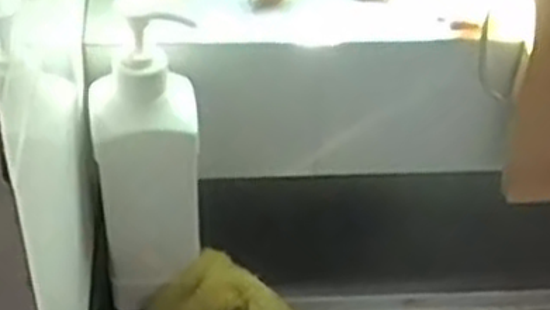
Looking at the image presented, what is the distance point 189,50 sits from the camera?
76.6cm

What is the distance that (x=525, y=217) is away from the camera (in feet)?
2.813

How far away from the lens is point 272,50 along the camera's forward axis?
77.7 centimetres

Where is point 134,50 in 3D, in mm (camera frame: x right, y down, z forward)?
(-99, -74, 688)

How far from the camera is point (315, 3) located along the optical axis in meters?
0.811

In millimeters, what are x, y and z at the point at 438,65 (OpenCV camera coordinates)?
(132, -72, 783)

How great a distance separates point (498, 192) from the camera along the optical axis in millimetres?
851

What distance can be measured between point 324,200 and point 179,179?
151 millimetres

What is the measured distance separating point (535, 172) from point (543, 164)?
1.1 cm

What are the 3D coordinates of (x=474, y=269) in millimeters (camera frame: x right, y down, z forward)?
(182, 104, 878)

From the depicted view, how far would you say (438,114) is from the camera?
0.814 metres

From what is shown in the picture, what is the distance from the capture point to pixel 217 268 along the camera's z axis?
793mm

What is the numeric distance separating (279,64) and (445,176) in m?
0.183

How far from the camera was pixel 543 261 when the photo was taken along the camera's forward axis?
2.888 feet

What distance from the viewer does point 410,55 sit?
0.778 metres

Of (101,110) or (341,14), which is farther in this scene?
(341,14)

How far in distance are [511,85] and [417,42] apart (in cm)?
8.8

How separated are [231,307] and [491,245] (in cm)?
25.1

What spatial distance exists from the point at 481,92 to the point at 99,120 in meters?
0.311

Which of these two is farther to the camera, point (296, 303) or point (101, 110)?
point (296, 303)
